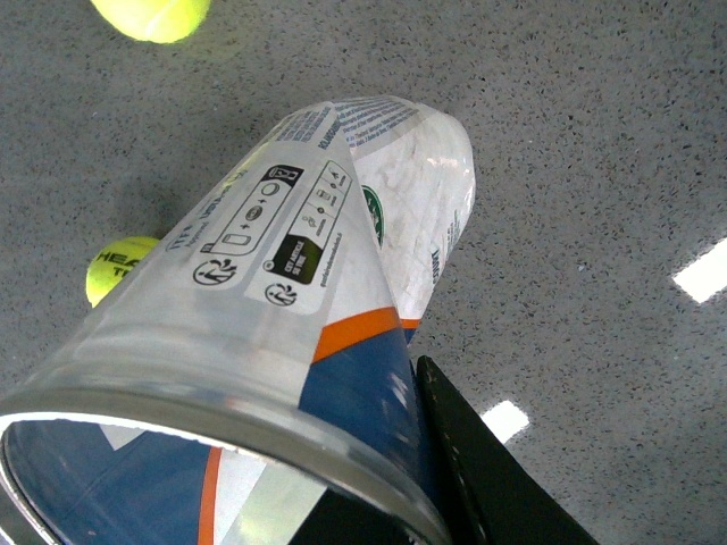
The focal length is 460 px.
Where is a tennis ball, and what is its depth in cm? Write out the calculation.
Location: (163, 22)
Edge pixels: (107, 21), (201, 21)
Apparent span = 201 − 107 = 94 px
Real span ≈ 5.1 cm
Distance from the camera = focal length × real span / apparent span = 460 × 5.1 / 94 = 25.0 cm
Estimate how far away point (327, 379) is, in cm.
6.6
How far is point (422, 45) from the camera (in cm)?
27.1
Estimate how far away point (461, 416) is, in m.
0.076
